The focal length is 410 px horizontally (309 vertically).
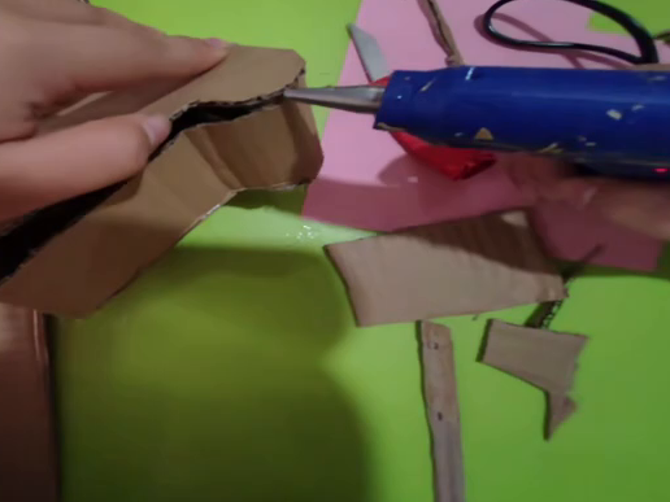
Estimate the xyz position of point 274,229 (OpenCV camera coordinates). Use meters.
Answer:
(-0.028, -0.014, 0.205)

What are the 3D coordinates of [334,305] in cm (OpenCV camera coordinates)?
(-0.2, 3.4, 21.2)

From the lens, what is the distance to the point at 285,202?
0.676ft

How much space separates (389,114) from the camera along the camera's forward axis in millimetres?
110

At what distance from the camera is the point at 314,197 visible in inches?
8.19

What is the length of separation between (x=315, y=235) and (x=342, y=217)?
0.018 metres

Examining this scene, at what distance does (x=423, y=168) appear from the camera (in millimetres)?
217

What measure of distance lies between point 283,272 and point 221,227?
1.65 inches

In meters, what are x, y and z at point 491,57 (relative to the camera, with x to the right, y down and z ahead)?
(0.070, -0.123, 0.225)

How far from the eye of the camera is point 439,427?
219 millimetres

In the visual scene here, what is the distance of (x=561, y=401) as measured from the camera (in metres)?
0.231

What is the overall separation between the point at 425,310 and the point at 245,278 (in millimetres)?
84

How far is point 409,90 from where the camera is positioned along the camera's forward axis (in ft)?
0.349

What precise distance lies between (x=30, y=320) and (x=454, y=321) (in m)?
0.203

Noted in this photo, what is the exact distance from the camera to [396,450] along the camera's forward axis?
21.8 centimetres

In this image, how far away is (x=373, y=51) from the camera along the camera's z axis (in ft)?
0.693
